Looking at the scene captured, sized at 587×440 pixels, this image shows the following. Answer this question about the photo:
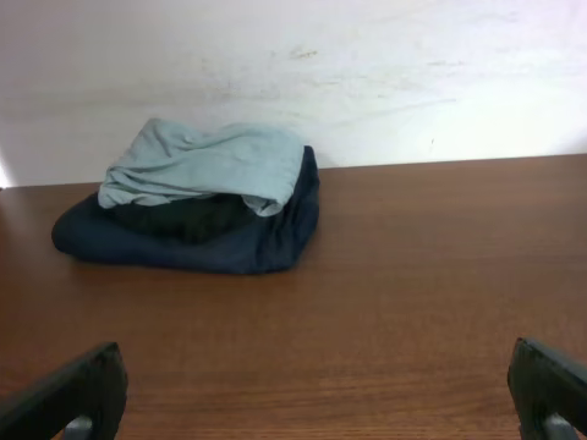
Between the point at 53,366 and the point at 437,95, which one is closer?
the point at 53,366

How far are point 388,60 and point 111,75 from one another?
0.39m

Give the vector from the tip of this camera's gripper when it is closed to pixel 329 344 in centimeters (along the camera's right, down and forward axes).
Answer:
(2.4, 6.5, 22.0)

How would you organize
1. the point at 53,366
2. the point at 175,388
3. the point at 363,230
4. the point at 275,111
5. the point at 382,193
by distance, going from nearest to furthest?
the point at 175,388
the point at 53,366
the point at 363,230
the point at 382,193
the point at 275,111

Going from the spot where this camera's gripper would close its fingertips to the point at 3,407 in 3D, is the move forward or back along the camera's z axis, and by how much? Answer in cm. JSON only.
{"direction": "back", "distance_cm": 2.8}

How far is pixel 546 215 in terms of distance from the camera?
0.44 meters

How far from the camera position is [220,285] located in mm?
398

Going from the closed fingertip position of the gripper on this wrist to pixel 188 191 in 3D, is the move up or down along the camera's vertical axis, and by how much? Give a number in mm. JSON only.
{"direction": "up", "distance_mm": 64}

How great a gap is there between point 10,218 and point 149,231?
0.981 feet

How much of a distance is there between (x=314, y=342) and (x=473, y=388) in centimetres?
12.1

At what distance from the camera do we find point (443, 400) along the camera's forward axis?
26.1 cm

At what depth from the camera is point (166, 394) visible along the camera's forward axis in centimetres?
29.4

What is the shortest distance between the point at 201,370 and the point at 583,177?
0.53 metres

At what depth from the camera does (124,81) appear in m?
0.59

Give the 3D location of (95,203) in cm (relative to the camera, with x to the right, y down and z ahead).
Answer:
(-22.1, -1.8, 45.9)

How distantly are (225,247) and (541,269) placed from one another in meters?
0.31

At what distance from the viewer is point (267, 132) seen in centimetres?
50.0

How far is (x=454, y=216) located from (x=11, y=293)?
48.8cm

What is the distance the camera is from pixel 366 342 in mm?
312

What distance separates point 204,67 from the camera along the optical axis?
22.28 inches

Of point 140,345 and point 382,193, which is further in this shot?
point 382,193

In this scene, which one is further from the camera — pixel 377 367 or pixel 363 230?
pixel 363 230

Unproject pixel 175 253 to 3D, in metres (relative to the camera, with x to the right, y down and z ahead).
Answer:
(-0.119, 0.034, 0.411)

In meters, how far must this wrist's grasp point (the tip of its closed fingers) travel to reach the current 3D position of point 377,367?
0.22

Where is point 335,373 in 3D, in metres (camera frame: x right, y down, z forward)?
(0.031, 0.113, 0.291)

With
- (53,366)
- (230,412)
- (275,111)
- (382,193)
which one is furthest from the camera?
(275,111)

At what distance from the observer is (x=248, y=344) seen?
1.070 ft
